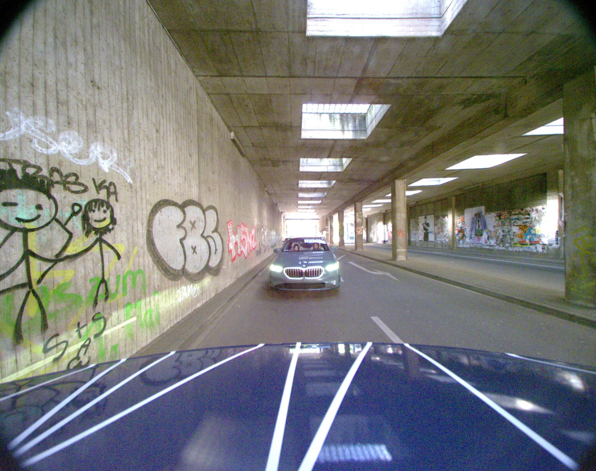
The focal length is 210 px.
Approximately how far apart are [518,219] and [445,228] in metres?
6.29

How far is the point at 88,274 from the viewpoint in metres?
2.14

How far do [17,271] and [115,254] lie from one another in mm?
879

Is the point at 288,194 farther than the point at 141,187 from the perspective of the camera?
Yes

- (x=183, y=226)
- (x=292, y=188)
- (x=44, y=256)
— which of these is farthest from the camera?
(x=292, y=188)

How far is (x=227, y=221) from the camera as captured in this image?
6.45 meters

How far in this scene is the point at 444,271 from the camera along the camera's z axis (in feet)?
26.3

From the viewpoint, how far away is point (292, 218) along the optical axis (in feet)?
145

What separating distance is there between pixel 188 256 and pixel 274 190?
11748 millimetres

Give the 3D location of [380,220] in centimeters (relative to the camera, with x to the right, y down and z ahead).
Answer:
(1308, -271, 3357)

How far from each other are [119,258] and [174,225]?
1.22 m

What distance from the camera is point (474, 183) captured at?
14.3m

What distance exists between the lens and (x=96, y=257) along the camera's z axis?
7.31 feet

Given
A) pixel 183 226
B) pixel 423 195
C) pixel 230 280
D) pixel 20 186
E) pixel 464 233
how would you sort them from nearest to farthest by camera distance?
pixel 20 186 < pixel 183 226 < pixel 230 280 < pixel 464 233 < pixel 423 195

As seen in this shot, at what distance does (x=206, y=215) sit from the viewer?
198 inches

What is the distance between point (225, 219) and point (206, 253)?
1.55m

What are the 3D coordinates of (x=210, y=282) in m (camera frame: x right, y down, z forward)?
(-2.14, 1.07, 5.04)

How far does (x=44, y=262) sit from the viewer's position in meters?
1.76

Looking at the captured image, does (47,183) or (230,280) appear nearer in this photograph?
(47,183)

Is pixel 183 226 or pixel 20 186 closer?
pixel 20 186

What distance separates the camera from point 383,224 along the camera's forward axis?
31877mm

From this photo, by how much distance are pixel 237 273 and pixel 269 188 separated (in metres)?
8.63

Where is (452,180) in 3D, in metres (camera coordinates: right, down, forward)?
(10.01, -3.72, 13.68)
